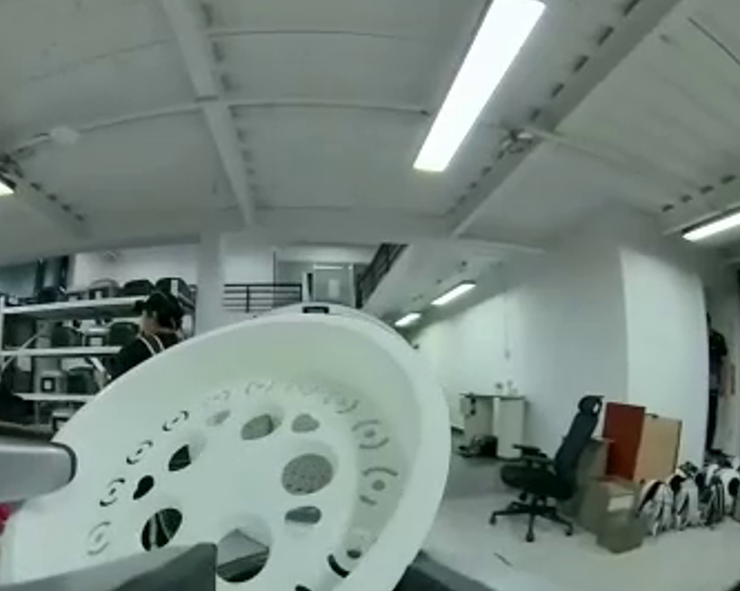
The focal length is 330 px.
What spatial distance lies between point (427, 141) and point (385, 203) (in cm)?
145.3

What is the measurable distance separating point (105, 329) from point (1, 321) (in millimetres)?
1205

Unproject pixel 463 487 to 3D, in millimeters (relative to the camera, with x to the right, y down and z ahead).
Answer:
(997, 1838, 2947)

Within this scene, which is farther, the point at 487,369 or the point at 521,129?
the point at 487,369

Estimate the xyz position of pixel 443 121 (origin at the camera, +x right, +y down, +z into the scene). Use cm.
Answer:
(38.1, -88.5, 170.6)

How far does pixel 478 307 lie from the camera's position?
5.087 meters

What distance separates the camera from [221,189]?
9.379 ft

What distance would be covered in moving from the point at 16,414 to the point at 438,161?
154.36 inches

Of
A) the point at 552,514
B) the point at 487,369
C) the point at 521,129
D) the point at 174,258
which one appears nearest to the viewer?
the point at 521,129

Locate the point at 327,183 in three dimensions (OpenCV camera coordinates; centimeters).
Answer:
(-34.4, -97.9, 294.3)

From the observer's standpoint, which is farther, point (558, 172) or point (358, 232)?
point (358, 232)

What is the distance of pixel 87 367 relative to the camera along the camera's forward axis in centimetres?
238.1

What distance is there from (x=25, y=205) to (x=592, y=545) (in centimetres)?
530.5

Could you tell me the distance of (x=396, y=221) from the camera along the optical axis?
3460 mm

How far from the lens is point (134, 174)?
7.866ft

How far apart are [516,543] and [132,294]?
374.2cm

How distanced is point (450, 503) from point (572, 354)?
6.292ft

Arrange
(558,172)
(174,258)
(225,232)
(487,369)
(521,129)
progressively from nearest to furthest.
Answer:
(521,129), (558,172), (225,232), (487,369), (174,258)

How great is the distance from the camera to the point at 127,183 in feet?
8.142

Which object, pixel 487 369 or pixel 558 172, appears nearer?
pixel 558 172

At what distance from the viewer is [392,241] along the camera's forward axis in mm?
3498

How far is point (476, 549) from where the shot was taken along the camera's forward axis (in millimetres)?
1832

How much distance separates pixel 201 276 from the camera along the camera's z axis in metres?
3.020
